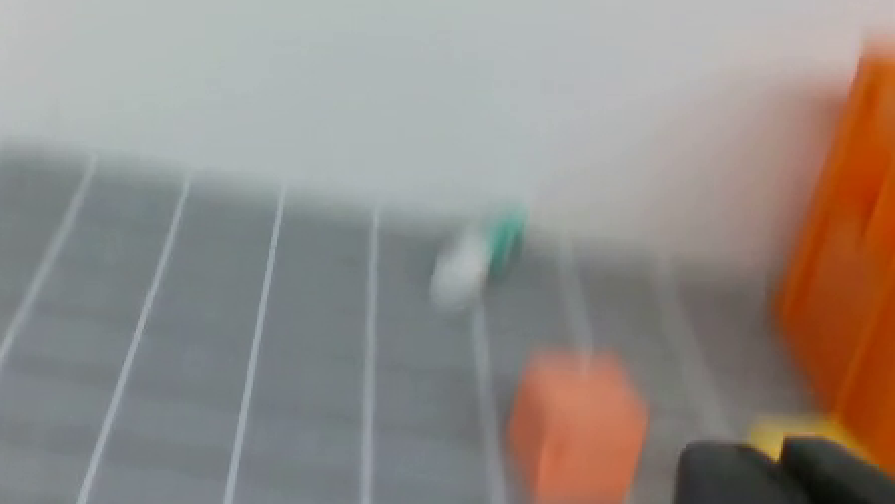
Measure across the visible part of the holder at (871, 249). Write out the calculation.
True span ≈ 16.8 cm
Opposite edges: (857, 65), (857, 440)
Span in the image = 440 − 65 = 375 px
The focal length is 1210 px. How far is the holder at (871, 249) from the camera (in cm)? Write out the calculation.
Depth = focal length × true span ÷ span in the image = 1210 × 16.8 ÷ 375 = 54.2 cm
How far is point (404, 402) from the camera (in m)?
0.49
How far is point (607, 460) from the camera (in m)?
0.44
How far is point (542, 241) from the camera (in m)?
0.63
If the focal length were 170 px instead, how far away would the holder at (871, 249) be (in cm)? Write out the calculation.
Depth = focal length × true span ÷ span in the image = 170 × 16.8 ÷ 375 = 7.6 cm
